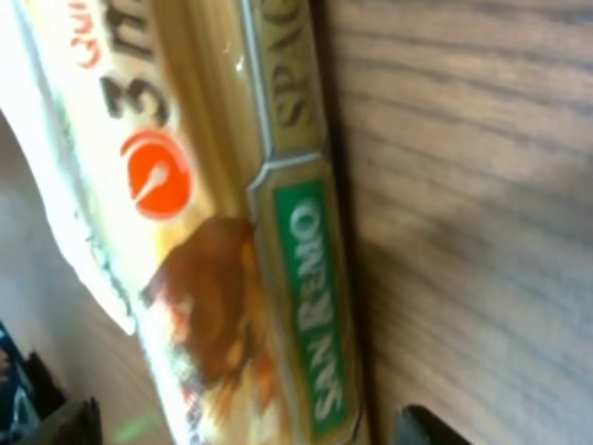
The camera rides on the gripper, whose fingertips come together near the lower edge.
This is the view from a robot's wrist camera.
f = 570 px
**Question:** What distance along the pointing axis separates the jaws from the package? Report lengths in meters. Number only.
**Answer:** 0.044

**Question:** Point the gripper at the package: going by the camera picture, up or down?
**Answer:** up

**Question:** Is the package rightward of where the gripper currently is?
**Answer:** No.

